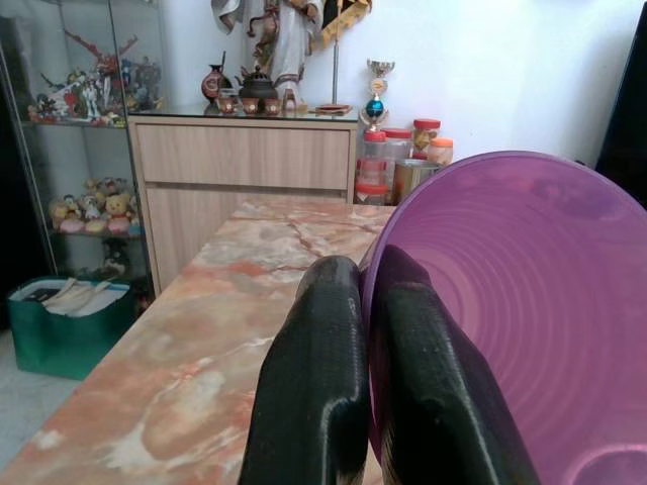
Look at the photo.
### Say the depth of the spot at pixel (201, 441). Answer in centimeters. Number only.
31.4

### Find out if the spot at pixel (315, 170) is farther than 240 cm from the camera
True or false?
false

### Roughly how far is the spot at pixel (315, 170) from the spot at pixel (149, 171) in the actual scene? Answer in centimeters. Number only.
44.5

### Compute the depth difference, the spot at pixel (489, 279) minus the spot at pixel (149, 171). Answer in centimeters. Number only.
-92.7

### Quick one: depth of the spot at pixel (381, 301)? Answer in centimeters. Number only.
7.3

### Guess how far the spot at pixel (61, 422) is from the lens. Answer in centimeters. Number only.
32.6

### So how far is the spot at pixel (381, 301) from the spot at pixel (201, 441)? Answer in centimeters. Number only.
30.0

